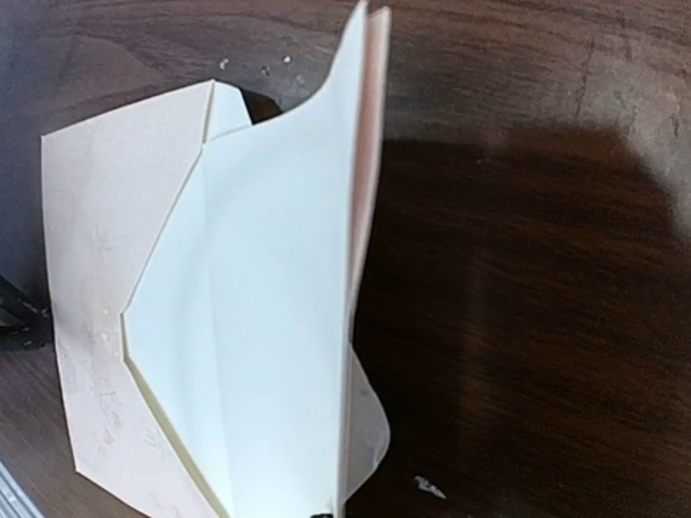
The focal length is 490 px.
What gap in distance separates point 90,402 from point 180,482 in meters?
0.060

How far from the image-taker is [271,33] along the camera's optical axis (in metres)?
0.117

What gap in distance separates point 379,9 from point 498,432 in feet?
0.325

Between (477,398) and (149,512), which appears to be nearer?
(477,398)

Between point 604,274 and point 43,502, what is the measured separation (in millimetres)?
326

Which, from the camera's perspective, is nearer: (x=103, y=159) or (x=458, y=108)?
(x=458, y=108)

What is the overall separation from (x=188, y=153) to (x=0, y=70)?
17.8cm

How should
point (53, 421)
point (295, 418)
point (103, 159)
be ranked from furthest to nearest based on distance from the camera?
point (53, 421)
point (103, 159)
point (295, 418)

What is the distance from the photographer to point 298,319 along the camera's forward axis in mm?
113

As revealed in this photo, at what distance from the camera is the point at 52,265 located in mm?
186

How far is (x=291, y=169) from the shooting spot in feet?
0.363

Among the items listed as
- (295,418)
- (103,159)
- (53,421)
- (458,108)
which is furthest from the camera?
(53,421)

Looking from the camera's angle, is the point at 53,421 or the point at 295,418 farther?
the point at 53,421

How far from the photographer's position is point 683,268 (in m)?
0.077

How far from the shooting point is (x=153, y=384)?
0.507ft

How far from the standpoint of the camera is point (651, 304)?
0.266 feet

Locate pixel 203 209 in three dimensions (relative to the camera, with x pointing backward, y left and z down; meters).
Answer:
(-0.131, 0.039, -0.014)

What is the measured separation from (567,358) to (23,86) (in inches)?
9.81

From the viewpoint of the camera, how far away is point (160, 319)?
5.81 inches

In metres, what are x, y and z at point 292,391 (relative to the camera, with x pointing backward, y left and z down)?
(-0.117, 0.013, 0.033)

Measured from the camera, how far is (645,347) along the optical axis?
8.2cm

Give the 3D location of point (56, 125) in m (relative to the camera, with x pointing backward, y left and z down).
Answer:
(-0.175, 0.122, -0.058)

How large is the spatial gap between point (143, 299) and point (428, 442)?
0.102 meters
